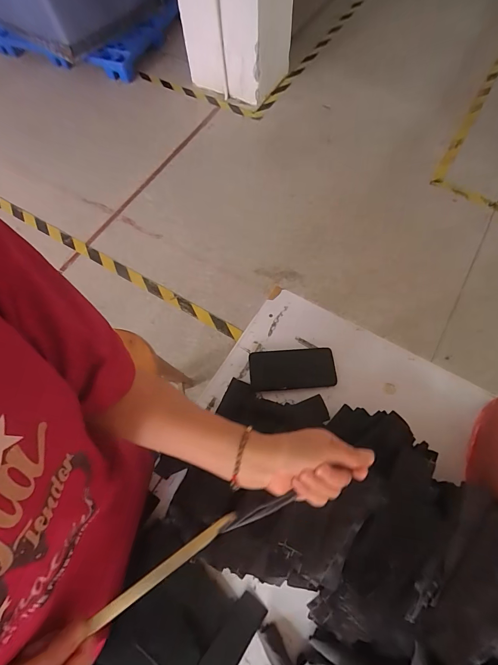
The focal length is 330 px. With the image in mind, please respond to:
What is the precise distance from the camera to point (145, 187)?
1.92 m

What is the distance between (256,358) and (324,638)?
43.9cm

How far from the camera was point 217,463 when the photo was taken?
1.231 ft

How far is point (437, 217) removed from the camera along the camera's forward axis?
1.87m

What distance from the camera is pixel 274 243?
1769 millimetres

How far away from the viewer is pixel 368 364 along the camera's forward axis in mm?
662

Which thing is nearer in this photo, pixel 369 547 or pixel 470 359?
pixel 369 547

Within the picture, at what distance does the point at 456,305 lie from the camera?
5.180 ft

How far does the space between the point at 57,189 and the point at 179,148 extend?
751 mm

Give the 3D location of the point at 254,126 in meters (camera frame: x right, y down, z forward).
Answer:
(0.034, -1.308, 2.126)

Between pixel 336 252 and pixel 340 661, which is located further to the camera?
pixel 336 252

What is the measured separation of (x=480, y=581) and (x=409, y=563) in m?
0.09

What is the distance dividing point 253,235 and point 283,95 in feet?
3.86

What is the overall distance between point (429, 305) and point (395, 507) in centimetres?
130.0

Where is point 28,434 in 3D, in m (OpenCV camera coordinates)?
(-0.153, 0.071, 0.233)

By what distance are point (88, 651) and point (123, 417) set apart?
21.9 centimetres

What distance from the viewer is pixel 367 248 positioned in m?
1.80

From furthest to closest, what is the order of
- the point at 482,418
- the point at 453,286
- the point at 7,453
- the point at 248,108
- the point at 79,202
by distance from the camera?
the point at 248,108 > the point at 79,202 > the point at 453,286 > the point at 482,418 > the point at 7,453

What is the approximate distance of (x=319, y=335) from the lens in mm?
682

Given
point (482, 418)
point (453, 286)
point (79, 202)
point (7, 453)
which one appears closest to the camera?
point (7, 453)

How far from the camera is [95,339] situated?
32.9 centimetres

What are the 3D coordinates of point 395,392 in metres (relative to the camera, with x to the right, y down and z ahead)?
(0.284, 0.116, 0.646)

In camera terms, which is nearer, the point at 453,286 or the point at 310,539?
the point at 310,539
